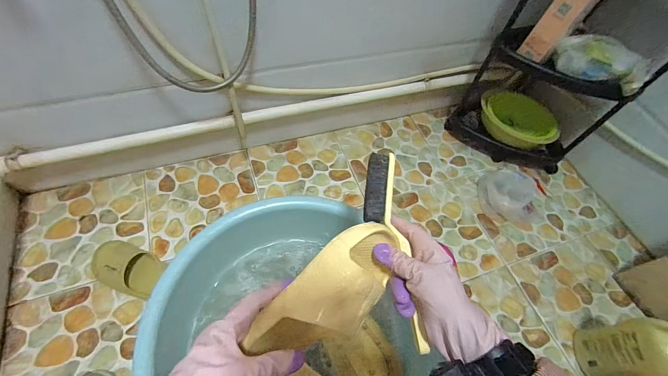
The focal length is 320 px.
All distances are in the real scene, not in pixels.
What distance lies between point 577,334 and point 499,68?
0.695 m

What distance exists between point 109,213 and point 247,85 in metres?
0.522

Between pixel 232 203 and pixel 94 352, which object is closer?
pixel 94 352

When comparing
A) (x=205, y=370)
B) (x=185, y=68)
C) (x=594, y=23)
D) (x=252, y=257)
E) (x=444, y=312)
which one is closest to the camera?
(x=205, y=370)

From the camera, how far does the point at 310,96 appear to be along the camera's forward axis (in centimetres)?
100.8

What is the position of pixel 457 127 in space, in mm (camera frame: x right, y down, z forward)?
(434, -211, 1108)

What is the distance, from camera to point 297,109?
101.5cm

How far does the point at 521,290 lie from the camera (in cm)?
84.0

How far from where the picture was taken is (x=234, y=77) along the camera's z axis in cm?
69.5

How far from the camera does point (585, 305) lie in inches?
32.23

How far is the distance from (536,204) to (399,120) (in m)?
0.511

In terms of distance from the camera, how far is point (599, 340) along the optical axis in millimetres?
680

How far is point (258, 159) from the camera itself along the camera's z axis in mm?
1003

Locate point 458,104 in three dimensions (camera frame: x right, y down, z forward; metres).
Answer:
(0.423, -0.283, 1.069)

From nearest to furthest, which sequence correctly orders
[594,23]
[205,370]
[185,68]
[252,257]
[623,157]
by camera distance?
[205,370], [252,257], [185,68], [594,23], [623,157]

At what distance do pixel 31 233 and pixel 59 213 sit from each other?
0.244 feet

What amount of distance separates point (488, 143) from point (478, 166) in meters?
0.082

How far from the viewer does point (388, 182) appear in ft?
1.265

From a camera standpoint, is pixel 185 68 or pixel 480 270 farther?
pixel 480 270

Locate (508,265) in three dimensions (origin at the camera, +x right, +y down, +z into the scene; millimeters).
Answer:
(483, 214, 875)

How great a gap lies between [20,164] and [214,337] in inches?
29.41

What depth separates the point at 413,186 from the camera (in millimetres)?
1008

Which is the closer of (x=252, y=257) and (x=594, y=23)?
(x=252, y=257)
